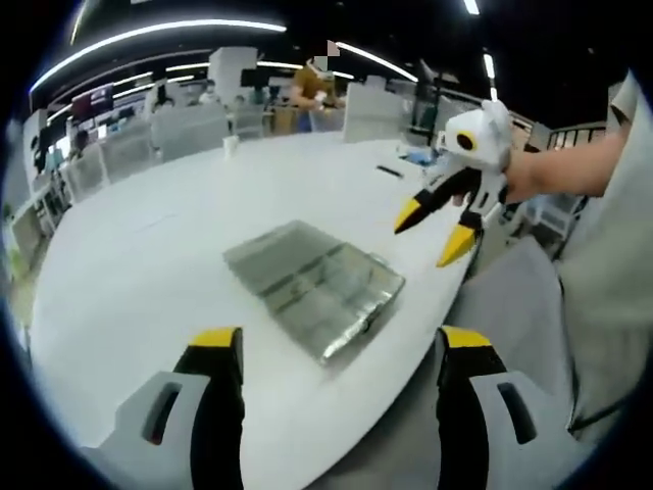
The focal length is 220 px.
<question>Can you tell how far the point at 292,382 is from the camera?
1) 7.3cm
2) 20.2cm
3) 12.2cm
4) 4.4cm</question>
<answer>2</answer>
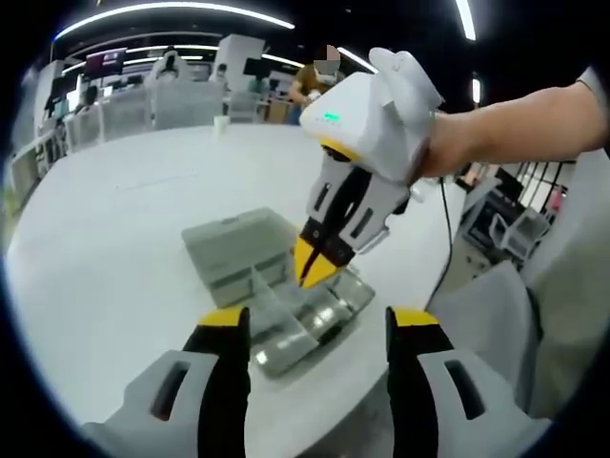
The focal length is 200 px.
<question>Can you tell how far the point at 481,233 is from the camera?
1) 230.3cm
2) 66.4cm
3) 123.7cm
4) 428.8cm</question>
<answer>1</answer>
